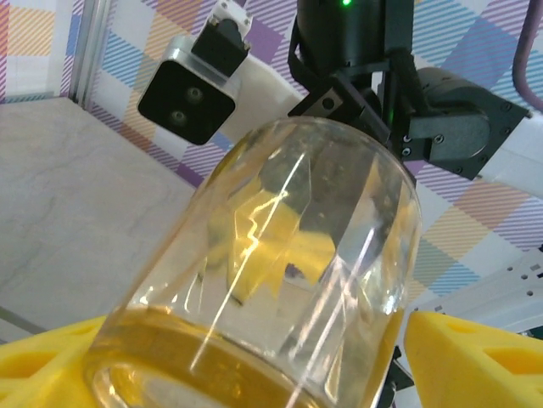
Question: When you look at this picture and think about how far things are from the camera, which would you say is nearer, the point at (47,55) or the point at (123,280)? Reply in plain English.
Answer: Measured from the camera, the closer of the point at (47,55) and the point at (123,280) is the point at (123,280).

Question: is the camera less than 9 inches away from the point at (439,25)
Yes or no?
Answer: No

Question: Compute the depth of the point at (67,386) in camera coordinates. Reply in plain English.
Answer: Along the camera's viewing axis, the point at (67,386) is 2.5 inches out.

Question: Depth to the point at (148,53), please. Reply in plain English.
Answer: The point at (148,53) sits 28.3 inches from the camera.

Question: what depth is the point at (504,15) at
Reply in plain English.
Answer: From the viewpoint of this photo, the point at (504,15) is 19.8 inches away.

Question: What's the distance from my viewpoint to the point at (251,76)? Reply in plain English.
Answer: Looking through the camera, the point at (251,76) is about 6.9 inches away.

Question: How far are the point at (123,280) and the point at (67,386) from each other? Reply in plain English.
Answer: From the point at (123,280) to the point at (67,386) it is 17.2 inches.

